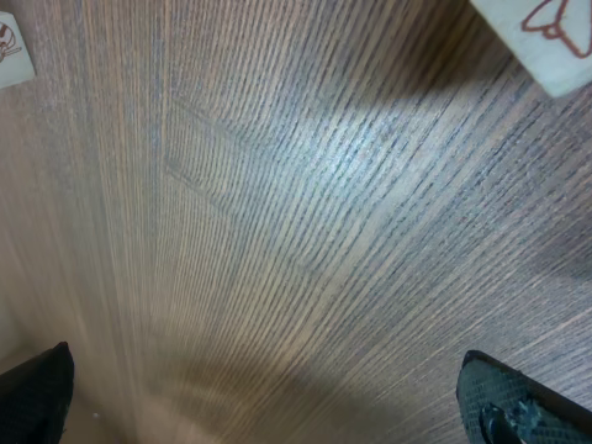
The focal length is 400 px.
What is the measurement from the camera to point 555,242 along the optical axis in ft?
0.348

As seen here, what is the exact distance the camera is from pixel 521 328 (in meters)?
0.125

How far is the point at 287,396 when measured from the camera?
0.229m

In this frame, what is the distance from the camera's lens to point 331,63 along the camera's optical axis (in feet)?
0.362

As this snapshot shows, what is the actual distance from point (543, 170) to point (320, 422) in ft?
0.602

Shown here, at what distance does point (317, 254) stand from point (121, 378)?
1.171ft

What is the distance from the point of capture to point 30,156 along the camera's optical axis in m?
0.243

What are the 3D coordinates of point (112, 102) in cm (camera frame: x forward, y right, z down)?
(17.0, -8.1, -5.2)

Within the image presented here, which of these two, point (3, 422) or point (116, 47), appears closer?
point (3, 422)

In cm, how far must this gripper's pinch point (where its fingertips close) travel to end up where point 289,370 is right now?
12.5

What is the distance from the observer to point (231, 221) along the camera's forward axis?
0.171 m

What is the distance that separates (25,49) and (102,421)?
0.630m

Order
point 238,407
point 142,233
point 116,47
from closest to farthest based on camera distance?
point 116,47 → point 142,233 → point 238,407

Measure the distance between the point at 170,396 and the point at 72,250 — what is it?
0.517 feet

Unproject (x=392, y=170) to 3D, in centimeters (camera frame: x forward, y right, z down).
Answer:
(11.9, 2.8, -1.5)

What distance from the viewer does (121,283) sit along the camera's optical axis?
27.2cm

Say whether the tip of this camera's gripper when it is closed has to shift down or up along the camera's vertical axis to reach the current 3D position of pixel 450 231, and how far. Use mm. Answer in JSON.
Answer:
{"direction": "up", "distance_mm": 32}

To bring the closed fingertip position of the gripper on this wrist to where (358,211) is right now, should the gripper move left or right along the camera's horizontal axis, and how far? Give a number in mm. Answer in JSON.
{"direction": "right", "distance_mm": 27}

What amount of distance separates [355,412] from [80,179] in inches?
7.72

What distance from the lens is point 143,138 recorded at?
17.1 centimetres

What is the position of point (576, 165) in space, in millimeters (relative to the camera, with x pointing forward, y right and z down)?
(95, 63, -13)

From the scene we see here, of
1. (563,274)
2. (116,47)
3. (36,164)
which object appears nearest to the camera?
(563,274)

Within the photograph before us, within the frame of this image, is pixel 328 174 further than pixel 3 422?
Yes

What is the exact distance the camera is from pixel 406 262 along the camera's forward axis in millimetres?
134

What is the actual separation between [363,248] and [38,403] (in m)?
0.102

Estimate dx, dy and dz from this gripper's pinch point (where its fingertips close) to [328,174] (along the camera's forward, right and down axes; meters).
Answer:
(0.036, 0.018, -0.050)

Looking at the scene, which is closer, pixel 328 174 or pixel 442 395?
pixel 328 174
